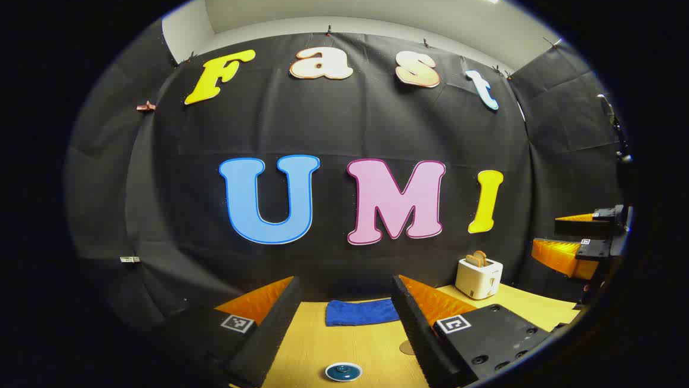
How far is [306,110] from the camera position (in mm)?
570

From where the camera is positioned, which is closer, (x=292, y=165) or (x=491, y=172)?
(x=292, y=165)

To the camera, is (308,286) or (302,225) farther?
(308,286)

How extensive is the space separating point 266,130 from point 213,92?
34.5 centimetres

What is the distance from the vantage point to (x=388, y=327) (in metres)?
0.472

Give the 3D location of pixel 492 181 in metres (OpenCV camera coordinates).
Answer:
(0.619, -0.056, 0.613)

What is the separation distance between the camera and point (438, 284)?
0.668 m

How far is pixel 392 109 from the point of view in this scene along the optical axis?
0.594m

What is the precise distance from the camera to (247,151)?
0.536 metres

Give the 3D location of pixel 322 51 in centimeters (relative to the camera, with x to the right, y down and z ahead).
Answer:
(-9.1, -68.3, 57.7)

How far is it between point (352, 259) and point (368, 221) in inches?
6.36

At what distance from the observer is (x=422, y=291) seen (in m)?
0.111

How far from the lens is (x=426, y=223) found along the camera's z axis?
60.4 cm

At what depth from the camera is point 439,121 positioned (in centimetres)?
60.1

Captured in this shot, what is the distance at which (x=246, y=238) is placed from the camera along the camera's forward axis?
55.5 cm

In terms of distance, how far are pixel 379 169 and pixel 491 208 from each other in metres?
0.533

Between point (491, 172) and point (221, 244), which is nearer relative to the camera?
point (221, 244)

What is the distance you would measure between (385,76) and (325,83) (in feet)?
0.782

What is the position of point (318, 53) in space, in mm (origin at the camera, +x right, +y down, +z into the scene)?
(-109, -669, 580)

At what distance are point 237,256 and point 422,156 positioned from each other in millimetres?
765

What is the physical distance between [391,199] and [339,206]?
0.553 ft
